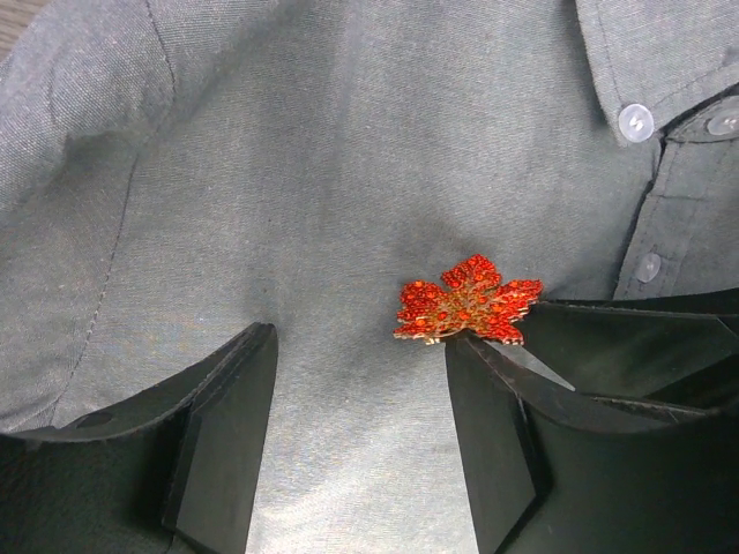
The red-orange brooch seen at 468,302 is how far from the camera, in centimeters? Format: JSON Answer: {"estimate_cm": 15.0}
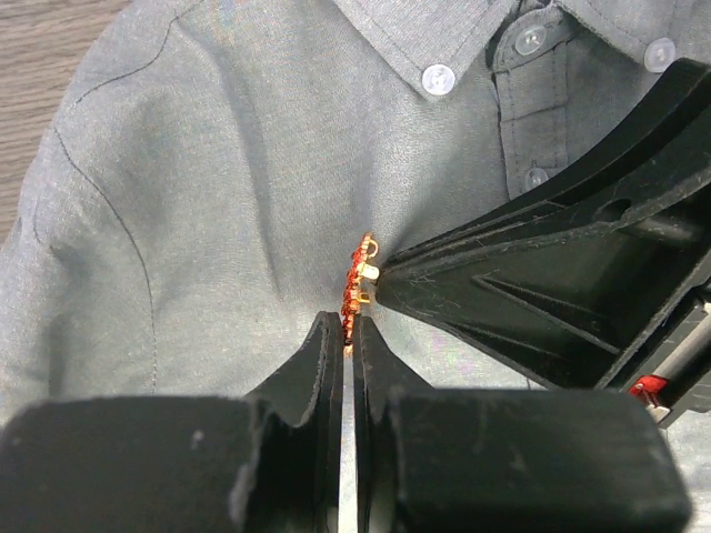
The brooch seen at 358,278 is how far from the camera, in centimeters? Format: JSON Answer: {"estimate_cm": 15.9}
